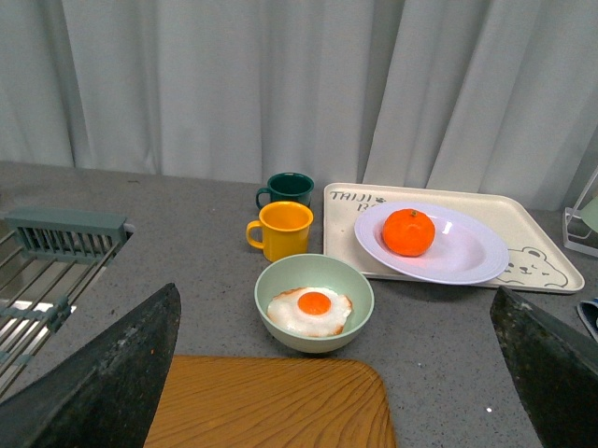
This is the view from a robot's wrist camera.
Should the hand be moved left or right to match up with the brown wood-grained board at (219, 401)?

left

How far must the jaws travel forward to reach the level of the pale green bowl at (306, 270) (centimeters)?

30.8

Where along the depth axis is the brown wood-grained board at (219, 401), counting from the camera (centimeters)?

35.2

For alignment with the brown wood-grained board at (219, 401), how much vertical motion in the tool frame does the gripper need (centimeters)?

down by 25.0

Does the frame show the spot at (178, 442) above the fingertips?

no

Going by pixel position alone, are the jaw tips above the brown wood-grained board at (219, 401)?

yes

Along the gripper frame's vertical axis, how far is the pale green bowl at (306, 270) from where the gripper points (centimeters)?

down by 21.7

